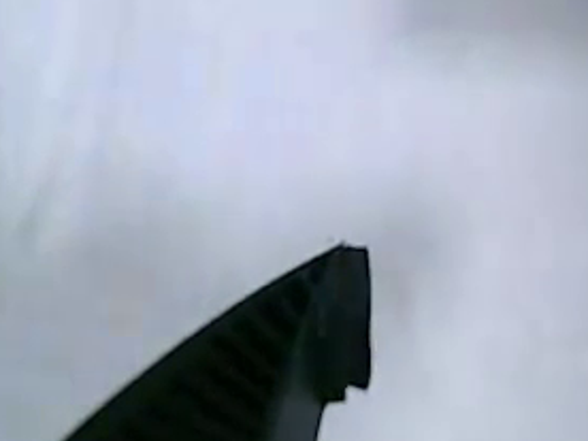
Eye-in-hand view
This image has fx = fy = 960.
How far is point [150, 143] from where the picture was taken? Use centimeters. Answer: 20 cm
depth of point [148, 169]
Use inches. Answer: 8 in
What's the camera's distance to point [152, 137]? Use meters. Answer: 0.20 m
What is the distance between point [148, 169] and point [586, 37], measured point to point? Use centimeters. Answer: 9 cm
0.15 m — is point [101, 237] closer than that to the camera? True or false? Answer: false
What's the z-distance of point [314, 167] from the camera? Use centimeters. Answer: 19 cm
